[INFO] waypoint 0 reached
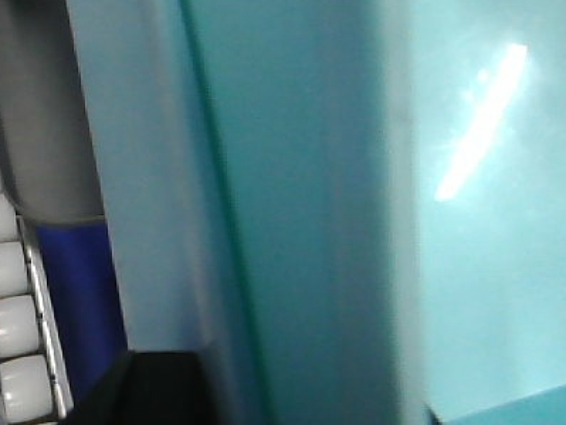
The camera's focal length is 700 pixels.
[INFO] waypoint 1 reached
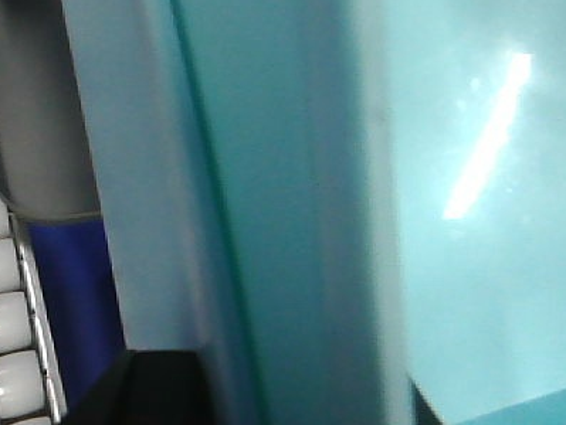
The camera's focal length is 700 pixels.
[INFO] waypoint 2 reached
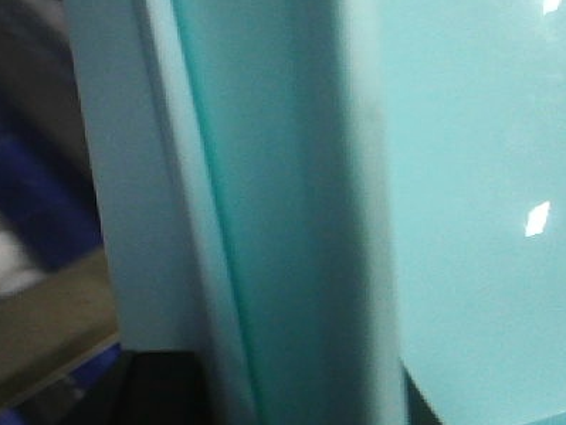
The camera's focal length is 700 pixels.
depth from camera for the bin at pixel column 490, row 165 18.1 centimeters
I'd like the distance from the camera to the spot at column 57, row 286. 34.9 centimeters
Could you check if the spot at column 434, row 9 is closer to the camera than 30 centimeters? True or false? true
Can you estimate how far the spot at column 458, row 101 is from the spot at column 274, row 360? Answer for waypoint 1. 13.4 centimeters
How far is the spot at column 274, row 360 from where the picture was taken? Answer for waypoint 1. 8.1 centimeters
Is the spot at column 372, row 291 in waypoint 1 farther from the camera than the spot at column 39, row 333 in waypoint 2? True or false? false
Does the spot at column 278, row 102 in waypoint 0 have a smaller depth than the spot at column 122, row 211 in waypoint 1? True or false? true
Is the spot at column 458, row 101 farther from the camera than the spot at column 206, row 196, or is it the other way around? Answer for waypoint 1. the spot at column 458, row 101
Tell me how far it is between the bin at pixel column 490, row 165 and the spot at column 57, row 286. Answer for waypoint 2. 24.1 centimeters
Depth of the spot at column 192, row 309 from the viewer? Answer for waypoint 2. 9.6 centimeters
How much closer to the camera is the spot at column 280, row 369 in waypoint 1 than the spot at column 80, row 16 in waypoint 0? 5.8 centimeters
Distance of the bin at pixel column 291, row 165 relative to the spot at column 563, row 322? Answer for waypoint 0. 17.0 centimeters
